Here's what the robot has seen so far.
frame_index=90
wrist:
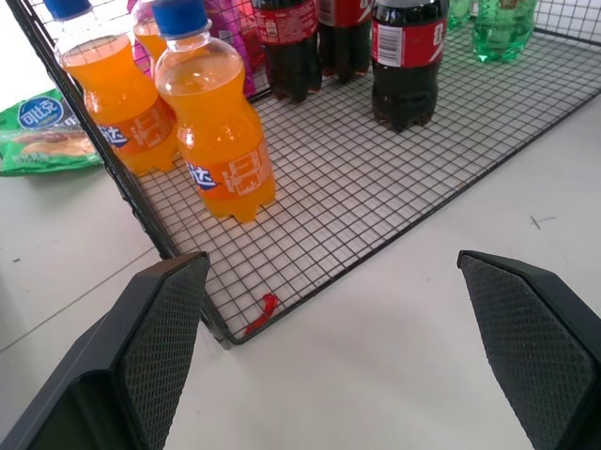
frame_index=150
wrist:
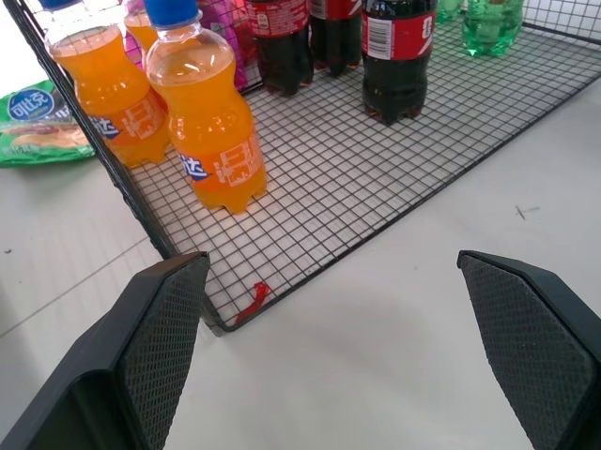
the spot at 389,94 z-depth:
0.32 meters.
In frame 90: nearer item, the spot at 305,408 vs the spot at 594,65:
The spot at 305,408.
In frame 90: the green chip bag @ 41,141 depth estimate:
0.37 meters.
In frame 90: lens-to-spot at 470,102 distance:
0.36 meters.
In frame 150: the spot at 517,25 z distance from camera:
0.38 meters.
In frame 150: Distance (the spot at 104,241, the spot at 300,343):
0.19 meters.
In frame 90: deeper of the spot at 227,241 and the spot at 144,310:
The spot at 227,241.
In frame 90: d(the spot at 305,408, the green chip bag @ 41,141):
0.37 meters.
